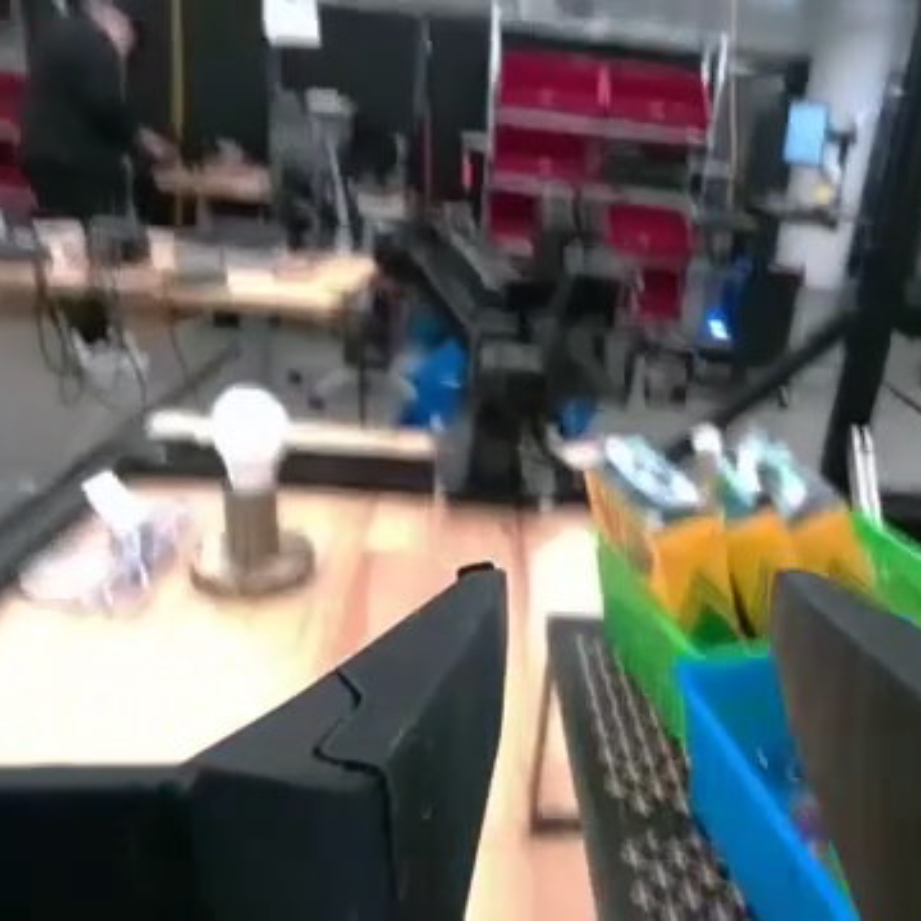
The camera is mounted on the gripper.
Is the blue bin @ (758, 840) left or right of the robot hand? Should be right.
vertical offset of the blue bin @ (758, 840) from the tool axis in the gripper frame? It's 5.3 in down.
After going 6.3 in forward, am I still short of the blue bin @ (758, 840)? No.
